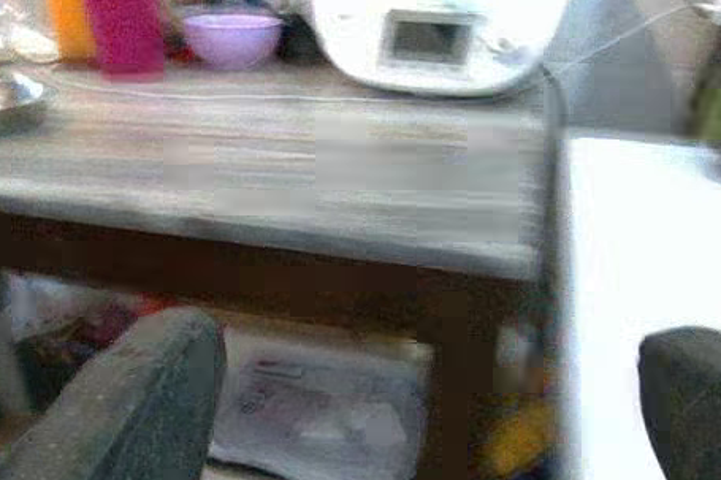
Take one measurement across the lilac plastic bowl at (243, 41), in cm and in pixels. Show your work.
Real size ≈ 11.8 cm
Endpoints: (187, 41), (278, 41)
Size in the image = 278 − 187 = 91 px
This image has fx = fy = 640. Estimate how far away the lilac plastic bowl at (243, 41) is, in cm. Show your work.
Distance from the camera = focal length × real size ÷ size in the image = 640 × 11.8 ÷ 91 = 83.0 cm
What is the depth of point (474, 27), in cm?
68.0
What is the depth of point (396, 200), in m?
0.424
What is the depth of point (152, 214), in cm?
40.2
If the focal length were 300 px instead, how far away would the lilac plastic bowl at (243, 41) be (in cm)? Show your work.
Distance from the camera = focal length × real size ÷ size in the image = 300 × 11.8 ÷ 91 = 38.9 cm
